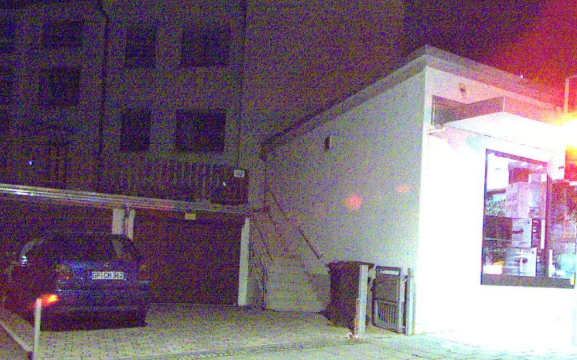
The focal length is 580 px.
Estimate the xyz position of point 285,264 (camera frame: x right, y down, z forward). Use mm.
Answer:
(-87, 1896, 13367)

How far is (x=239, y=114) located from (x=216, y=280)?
6.14 metres

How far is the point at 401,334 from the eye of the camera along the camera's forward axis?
852 cm

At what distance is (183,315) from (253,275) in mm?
3485

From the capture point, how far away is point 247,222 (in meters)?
15.5

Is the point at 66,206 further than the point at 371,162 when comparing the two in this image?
Yes

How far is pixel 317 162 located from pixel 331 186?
98 cm

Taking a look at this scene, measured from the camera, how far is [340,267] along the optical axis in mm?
9830

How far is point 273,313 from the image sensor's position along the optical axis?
1033 centimetres

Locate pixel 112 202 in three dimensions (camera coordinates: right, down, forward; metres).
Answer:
(-3.91, 0.47, 12.46)

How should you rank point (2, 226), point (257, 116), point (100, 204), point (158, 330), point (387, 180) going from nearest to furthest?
point (158, 330) → point (387, 180) → point (2, 226) → point (100, 204) → point (257, 116)

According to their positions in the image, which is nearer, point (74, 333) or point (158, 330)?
point (74, 333)

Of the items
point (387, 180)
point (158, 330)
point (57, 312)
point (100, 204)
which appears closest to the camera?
point (158, 330)

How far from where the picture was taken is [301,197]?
45.4 feet

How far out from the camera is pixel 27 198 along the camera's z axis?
1170cm

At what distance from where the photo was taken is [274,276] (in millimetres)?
12861

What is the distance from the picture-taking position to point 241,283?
1367 cm

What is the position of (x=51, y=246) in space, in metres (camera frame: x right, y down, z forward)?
(-3.31, 0.89, 7.72)

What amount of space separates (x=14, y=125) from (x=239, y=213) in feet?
33.3

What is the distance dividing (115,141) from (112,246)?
38.3 ft

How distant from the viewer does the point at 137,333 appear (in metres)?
7.64

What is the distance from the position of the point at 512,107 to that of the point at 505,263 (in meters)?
3.89

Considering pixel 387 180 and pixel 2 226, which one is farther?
pixel 2 226
